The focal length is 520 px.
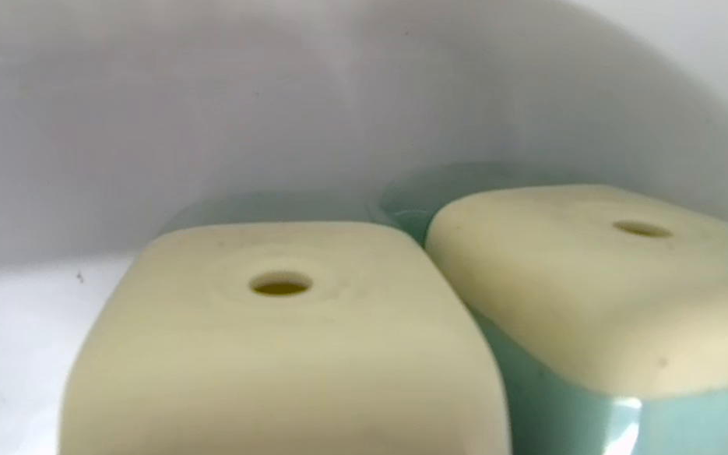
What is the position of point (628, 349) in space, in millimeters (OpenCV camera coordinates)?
(35, 15, 80)

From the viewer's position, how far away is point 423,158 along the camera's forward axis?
148 mm

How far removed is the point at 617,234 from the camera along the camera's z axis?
9.8cm

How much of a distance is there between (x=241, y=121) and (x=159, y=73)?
2.3 cm

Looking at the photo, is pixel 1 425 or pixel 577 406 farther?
pixel 1 425

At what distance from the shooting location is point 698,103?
4.53 inches

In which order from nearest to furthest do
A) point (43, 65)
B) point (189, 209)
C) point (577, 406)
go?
point (577, 406), point (43, 65), point (189, 209)

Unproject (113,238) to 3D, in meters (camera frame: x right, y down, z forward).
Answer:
(-0.062, 0.002, 0.121)

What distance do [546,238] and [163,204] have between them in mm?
85

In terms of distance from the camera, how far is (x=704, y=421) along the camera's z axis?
0.086m

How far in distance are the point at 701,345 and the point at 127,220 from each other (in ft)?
0.368

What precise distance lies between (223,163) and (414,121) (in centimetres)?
5.3

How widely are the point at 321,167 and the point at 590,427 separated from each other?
3.22 inches

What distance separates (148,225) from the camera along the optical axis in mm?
123

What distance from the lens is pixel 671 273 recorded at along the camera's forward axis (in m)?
0.087

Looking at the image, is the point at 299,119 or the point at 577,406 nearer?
the point at 577,406

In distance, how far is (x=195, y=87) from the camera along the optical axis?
12.0 cm

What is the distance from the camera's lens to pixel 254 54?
0.124 metres

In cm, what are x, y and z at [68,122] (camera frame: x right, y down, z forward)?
(-6.9, -2.3, 11.1)

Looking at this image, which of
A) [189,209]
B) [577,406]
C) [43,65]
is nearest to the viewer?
[577,406]

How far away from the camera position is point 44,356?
4.79 inches

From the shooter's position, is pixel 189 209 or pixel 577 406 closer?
pixel 577 406

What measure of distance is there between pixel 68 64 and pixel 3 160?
0.025 metres
